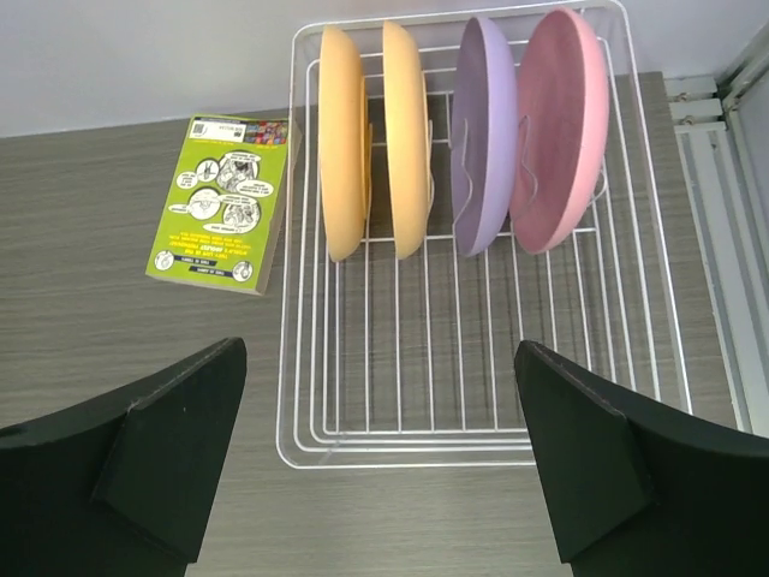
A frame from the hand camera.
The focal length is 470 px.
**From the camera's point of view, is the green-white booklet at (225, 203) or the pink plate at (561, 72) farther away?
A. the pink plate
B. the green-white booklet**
B.

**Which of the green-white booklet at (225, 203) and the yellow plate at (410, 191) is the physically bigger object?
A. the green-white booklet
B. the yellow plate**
A.

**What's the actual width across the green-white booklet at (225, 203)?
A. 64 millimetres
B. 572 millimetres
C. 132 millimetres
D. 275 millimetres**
C.

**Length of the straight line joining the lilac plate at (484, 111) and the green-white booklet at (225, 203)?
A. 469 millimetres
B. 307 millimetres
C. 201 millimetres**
B.

